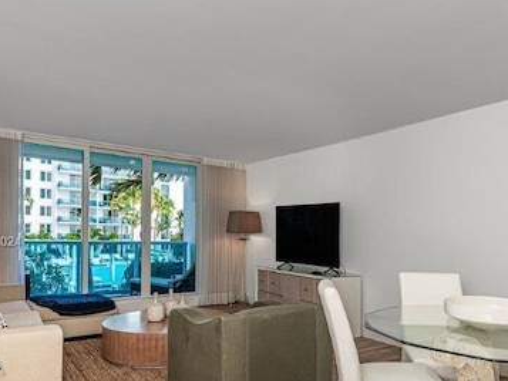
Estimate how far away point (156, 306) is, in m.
3.94
